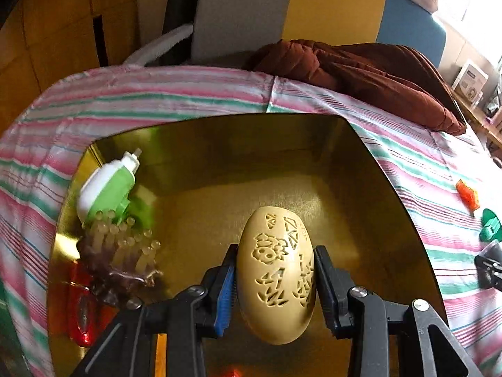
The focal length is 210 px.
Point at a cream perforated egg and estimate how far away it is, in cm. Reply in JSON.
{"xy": [275, 271], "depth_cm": 9.0}
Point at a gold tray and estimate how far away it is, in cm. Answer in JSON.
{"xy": [205, 174], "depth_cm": 20.7}
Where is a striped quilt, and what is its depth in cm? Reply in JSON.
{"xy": [114, 111], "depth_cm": 25.1}
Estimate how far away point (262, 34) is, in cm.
67.9
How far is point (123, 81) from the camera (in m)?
0.305
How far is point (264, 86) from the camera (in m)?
0.324
